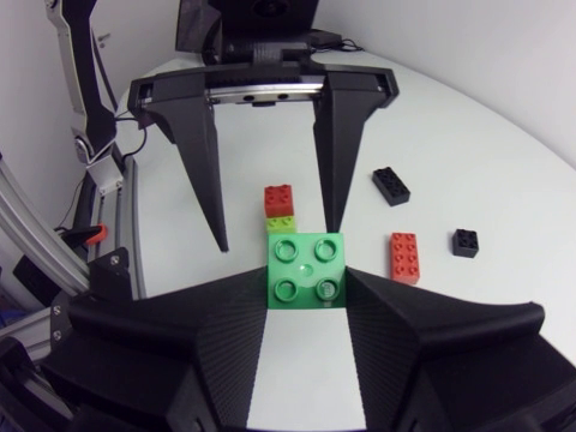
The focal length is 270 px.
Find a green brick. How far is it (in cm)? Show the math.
Position in the image: (306, 256)
Opposite edges: (306, 234), (306, 309)
Span in pixels = 309 − 234 = 75 px
Real span ≈ 3.1 cm
Depth = focal length × real span ÷ span in pixels = 270 × 3.1 ÷ 75 = 11.2 cm
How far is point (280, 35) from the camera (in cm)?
12.5
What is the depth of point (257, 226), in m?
0.375
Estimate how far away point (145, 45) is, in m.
2.044
